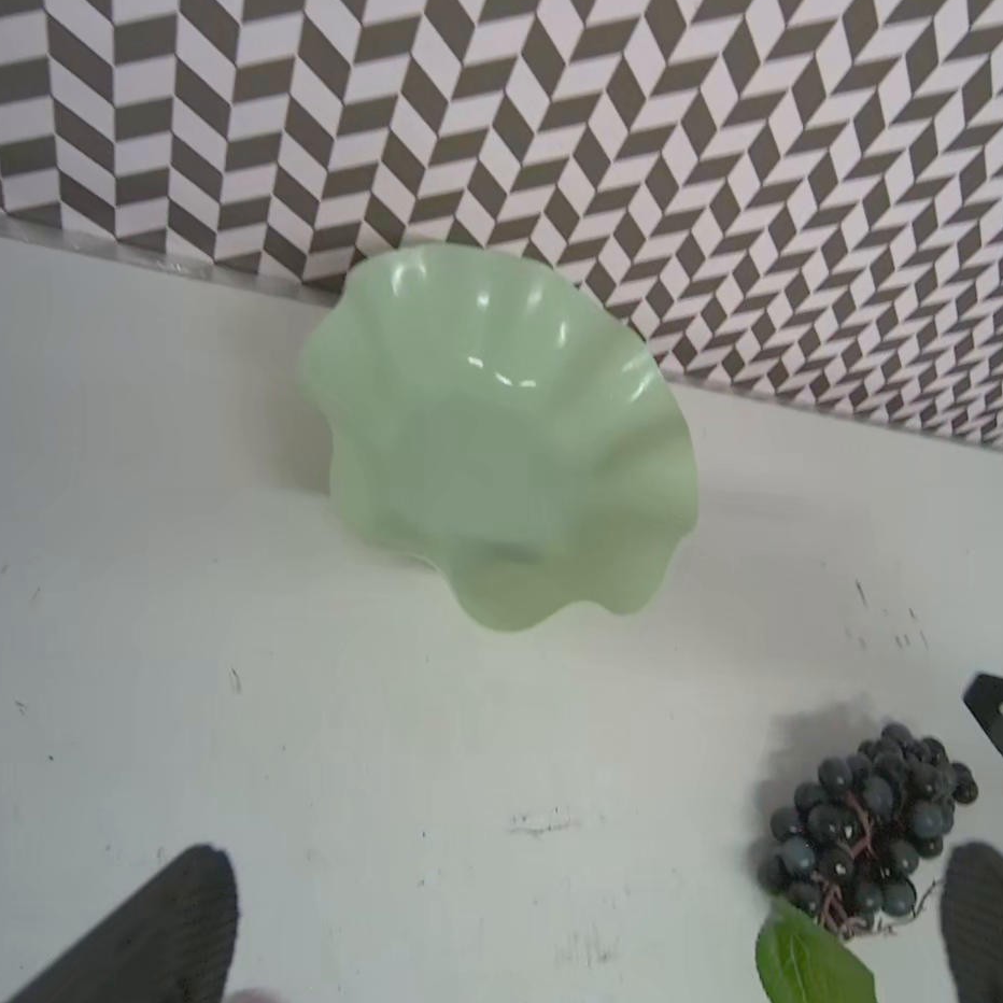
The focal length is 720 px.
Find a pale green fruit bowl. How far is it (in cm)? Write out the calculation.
Pixel: (510, 466)
Edges: (332, 312), (669, 557)
Span in pixels = sqrt((669 - 332)^2 + (557 - 312)^2) = 417 px
Real span: about 24.6 cm
Depth = focal length * real span / span in pixels = 720 * 24.6 / 417 = 42.5 cm
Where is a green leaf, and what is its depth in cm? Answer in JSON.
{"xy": [819, 982], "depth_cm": 34.2}
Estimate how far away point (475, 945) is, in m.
0.306
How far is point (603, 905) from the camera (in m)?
0.335
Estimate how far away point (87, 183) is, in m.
0.379
